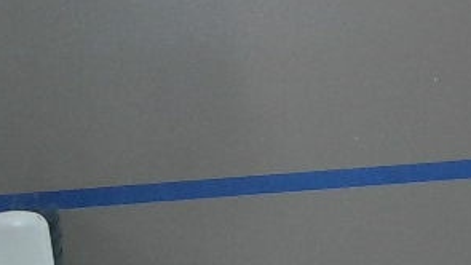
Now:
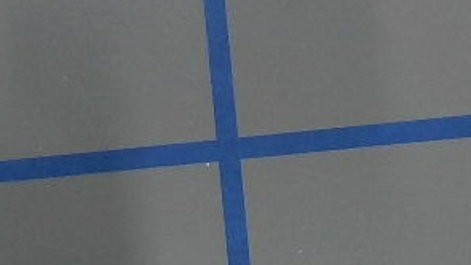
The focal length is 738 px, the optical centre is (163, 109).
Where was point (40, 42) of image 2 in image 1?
out of view
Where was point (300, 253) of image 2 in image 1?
out of view
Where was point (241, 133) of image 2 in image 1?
out of view
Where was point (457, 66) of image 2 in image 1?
out of view
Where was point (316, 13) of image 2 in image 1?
out of view
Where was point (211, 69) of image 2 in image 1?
out of view
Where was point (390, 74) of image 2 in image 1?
out of view
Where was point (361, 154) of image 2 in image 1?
out of view
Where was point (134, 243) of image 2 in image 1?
out of view
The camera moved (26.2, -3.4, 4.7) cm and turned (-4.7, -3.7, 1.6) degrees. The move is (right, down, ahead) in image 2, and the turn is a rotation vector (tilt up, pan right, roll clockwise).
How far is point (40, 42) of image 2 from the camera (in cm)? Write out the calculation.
Same point in image 1: out of view, so can't triangulate
Depth by eye ≈ 34.2 cm
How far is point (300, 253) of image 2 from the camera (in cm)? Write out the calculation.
Same point in image 1: out of view, so can't triangulate
Depth by eye ≈ 33.1 cm
